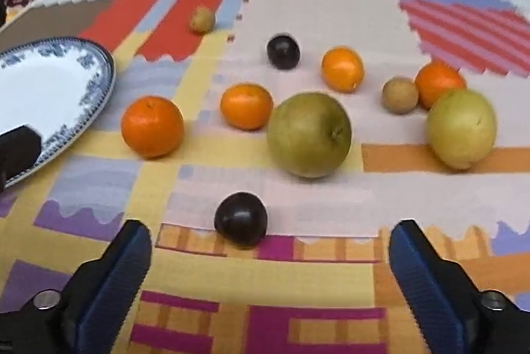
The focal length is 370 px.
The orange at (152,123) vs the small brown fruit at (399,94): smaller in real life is the small brown fruit.
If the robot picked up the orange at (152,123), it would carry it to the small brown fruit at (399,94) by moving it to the right in the frame.
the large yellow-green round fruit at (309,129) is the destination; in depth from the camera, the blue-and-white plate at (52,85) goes closer
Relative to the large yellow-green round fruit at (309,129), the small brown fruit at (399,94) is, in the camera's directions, 71 millimeters right, 23 millimeters up and 58 millimeters forward.
